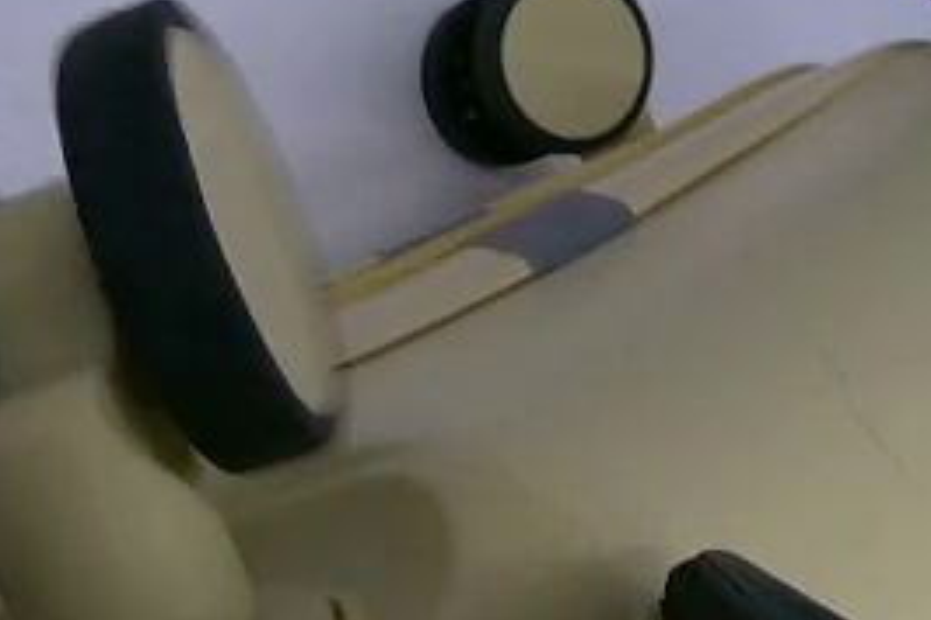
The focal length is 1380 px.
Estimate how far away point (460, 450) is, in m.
0.16
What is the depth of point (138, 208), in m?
0.12
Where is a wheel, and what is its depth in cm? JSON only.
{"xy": [155, 243], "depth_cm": 12.5}
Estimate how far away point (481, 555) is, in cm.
14.8
